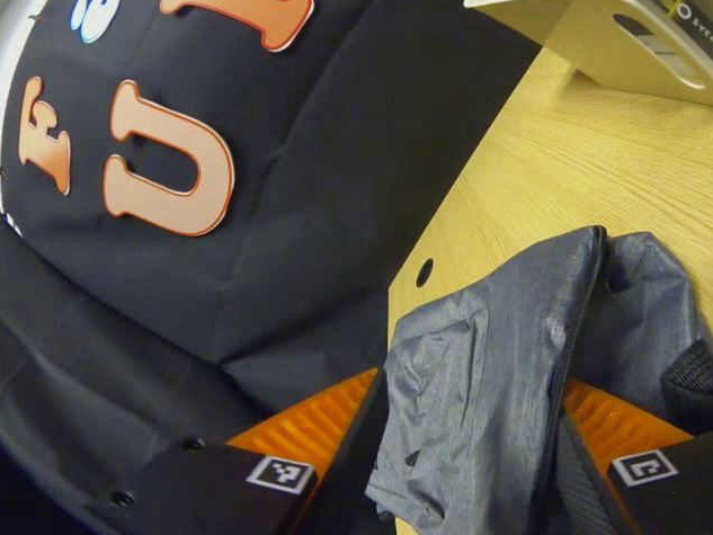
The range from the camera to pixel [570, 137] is 330 mm.
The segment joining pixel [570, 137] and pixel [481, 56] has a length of 333 mm.
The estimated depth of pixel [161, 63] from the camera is 505 mm.
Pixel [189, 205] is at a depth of 692 mm.
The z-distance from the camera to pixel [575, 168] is 306 mm.
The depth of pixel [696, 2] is 90 mm.
